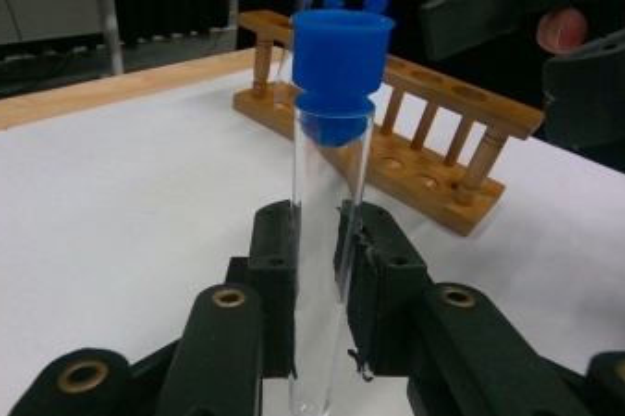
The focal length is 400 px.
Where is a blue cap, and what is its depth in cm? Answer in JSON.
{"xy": [343, 37], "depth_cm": 5.6}
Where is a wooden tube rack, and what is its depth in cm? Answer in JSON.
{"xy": [448, 189], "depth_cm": 29.9}
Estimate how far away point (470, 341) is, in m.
0.059
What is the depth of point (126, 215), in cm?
25.7
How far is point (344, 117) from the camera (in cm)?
6.2
